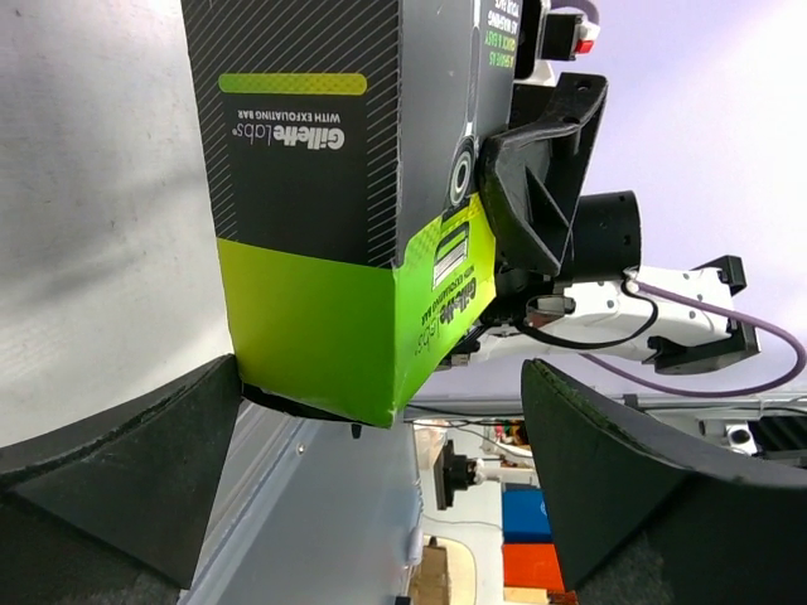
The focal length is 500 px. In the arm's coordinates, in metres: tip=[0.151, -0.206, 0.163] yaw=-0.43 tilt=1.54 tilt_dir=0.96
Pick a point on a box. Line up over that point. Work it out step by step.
Box: at (348, 112)
Where the gripper would land: (384, 365)
Gap right in the image ≈ -0.072 m
Gap up in the image ≈ 0.024 m
Image right, in the arm's axes = (cos(yaw), sin(yaw)) = (cos(-0.43), sin(-0.43)) = (0.909, -0.417)
Image up, in the arm's axes = (-sin(yaw), cos(yaw)) = (0.417, 0.909)
Move = gap right · image right + gap up · image up = -0.072 · (0.909, -0.417) + 0.024 · (0.417, 0.909) = (-0.055, 0.052) m
Target = tip + move = (0.151, -0.206) + (-0.055, 0.052) = (0.096, -0.154) m
Length of the move = √((-0.055)² + 0.052²) = 0.076 m
Lined up before moving (within 0.02 m)? 0.076 ≥ 0.02, so no
